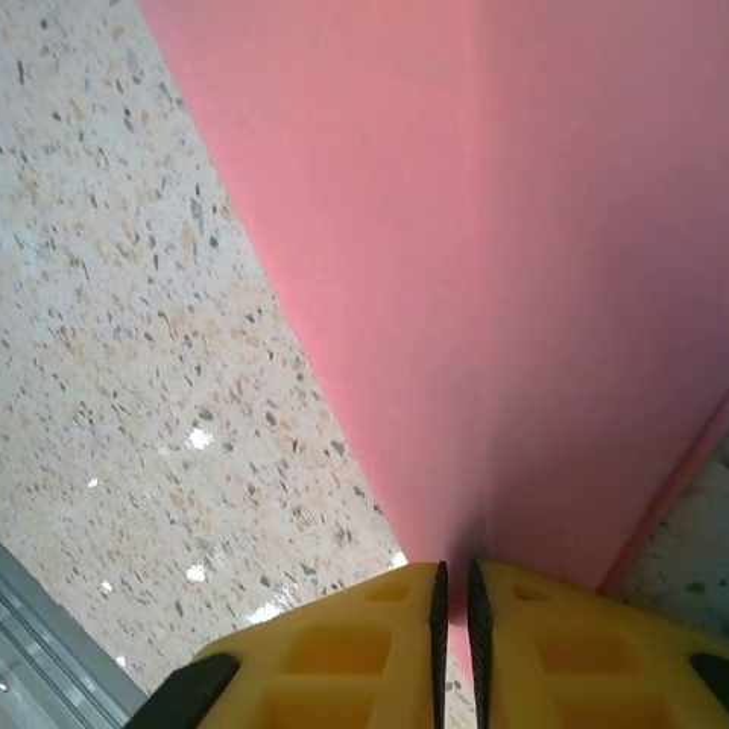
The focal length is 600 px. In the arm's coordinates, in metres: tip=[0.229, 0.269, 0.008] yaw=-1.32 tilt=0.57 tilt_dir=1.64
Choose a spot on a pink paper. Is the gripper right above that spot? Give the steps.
Pink paper: pixel (535, 219)
Where the gripper would land: (466, 584)
Error right in the picture ≈ 0.011 m
Error up in the picture ≈ 0.057 m
Picture right, in the arm's axes = (cos(yaw), sin(yaw)) = (cos(-1.32), sin(-1.32)) = (0.248, -0.969)
Picture up, in the arm's axes = (-sin(yaw), cos(yaw)) = (0.969, 0.248)
Move = error right × picture right + error up × picture up = 0.011 × (0.248, -0.969) + 0.057 × (0.969, 0.248) = (0.058, 0.003) m
Goal = tip + move = (0.229, 0.269) + (0.058, 0.003) = (0.287, 0.272) m
Distance to move = √(0.058² + 0.003²) = 0.058 m
Lined up (within 0.02 m)? 0.058 ≥ 0.02, so no
